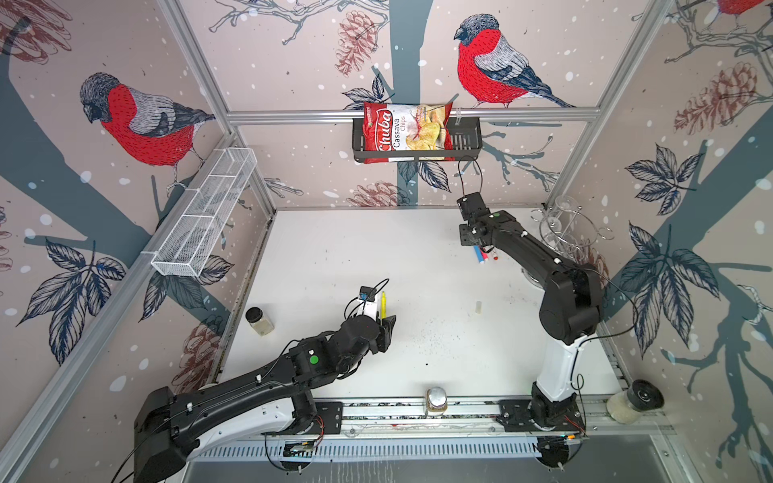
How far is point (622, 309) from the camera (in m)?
0.874
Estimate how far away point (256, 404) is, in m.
0.484
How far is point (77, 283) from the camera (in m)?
0.526
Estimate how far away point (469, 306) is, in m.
0.945
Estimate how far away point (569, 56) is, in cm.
84.2
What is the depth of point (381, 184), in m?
1.201
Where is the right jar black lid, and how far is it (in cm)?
(643, 394), 67.7 cm
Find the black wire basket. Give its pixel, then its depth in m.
(468, 137), 0.963 m
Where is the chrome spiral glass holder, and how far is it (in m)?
(565, 229), 1.162 m
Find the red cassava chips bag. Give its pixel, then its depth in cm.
(392, 132), 89.8 cm
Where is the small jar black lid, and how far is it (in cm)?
(253, 314), 83.1 cm
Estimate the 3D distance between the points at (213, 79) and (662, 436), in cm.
153.1
